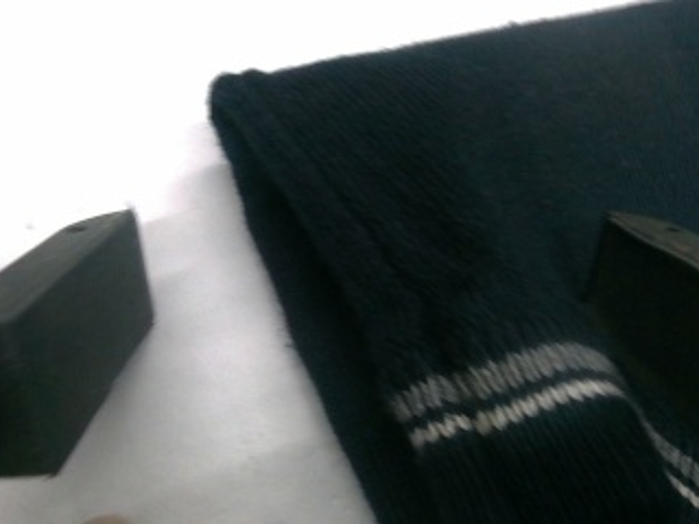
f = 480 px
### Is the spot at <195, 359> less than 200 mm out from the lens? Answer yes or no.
yes

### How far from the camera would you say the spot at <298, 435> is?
124 mm

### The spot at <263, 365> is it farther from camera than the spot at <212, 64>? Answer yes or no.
no

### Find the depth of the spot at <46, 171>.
128 mm

